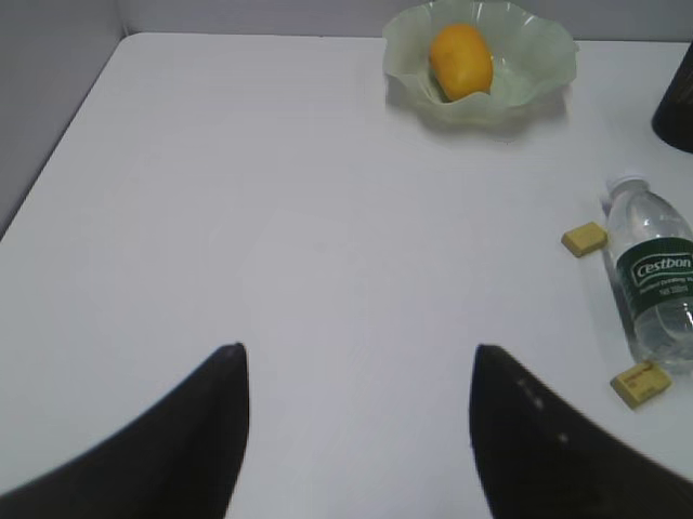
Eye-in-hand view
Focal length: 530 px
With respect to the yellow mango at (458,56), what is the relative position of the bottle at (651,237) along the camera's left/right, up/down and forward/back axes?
10.6 cm to the right, 19.1 cm down, 16.8 cm back
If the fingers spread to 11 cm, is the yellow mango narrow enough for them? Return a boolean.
True
